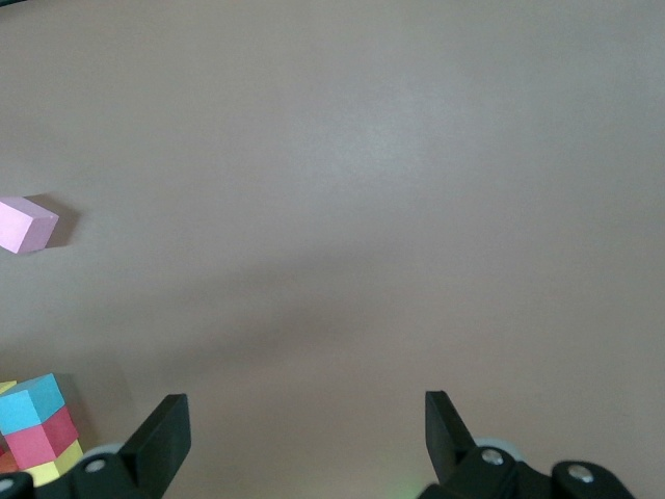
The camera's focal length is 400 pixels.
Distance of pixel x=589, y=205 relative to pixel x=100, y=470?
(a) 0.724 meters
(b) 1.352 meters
a
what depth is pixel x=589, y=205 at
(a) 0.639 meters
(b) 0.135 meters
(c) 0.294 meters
a
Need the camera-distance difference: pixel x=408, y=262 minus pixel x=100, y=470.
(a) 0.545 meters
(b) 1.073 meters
a
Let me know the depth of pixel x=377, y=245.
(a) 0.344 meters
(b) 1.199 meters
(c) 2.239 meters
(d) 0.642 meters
d
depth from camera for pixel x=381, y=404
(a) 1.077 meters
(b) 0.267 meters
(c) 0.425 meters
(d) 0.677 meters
d
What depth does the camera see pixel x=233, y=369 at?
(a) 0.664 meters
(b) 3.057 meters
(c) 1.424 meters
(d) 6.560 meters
a
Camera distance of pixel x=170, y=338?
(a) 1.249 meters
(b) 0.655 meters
b
